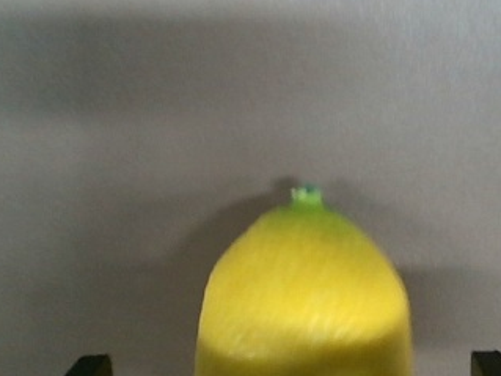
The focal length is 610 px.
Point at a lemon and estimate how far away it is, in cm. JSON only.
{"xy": [303, 368], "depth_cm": 14.3}
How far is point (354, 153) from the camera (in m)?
0.190
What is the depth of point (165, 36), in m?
0.179
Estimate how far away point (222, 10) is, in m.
0.178
